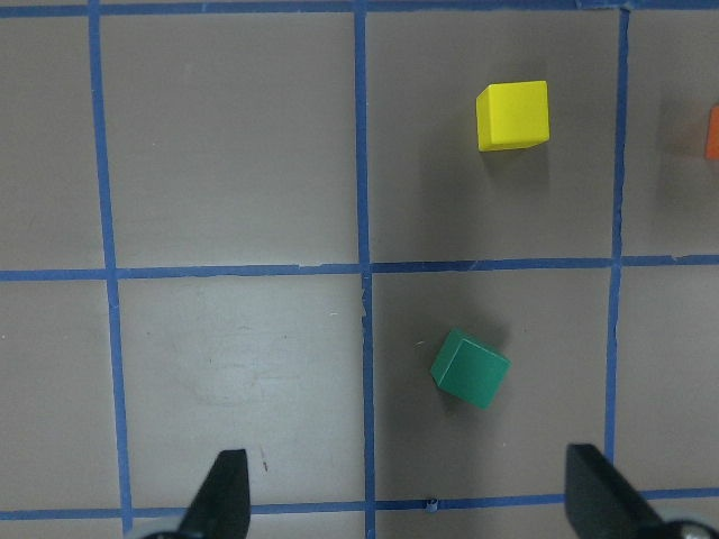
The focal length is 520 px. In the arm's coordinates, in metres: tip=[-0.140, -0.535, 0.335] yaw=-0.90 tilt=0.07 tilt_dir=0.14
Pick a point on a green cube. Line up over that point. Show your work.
Green cube: at (467, 370)
Going straight down, the gripper lands at: (366, 312)
Offset right in the picture ≈ 0.087 m
Offset up in the picture ≈ -0.047 m
Picture right, in the arm's axes = (cos(yaw), sin(yaw)) = (cos(-0.90), sin(-0.90)) = (0.622, -0.783)
Picture up, in the arm's axes = (-sin(yaw), cos(yaw)) = (0.783, 0.622)
Move = offset right × picture right + offset up × picture up = 0.087 × (0.622, -0.783) + (-0.047) × (0.783, 0.622) = (0.017, -0.097) m
Target = tip + move = (-0.140, -0.535) + (0.017, -0.097) = (-0.123, -0.632) m
Length of the move = √(0.017² + (-0.097)²) = 0.098 m
Lined up to begin with (within 0.02 m)? 0.098 ≥ 0.02, so no
